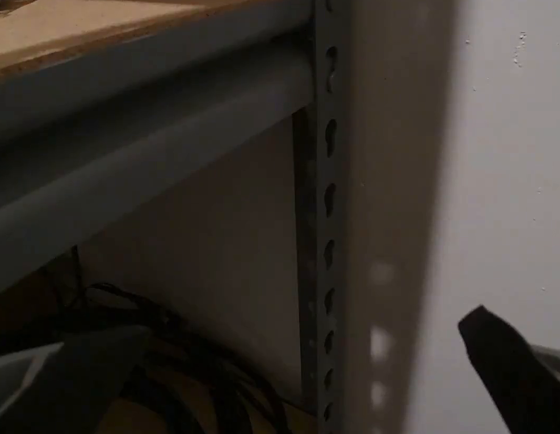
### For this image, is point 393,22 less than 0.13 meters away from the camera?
no

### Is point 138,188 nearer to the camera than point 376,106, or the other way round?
point 138,188

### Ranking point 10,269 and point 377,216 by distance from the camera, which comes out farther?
point 377,216

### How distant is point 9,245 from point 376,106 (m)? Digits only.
0.21

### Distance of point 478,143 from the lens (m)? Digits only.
0.26

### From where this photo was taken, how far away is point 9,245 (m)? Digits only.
0.12

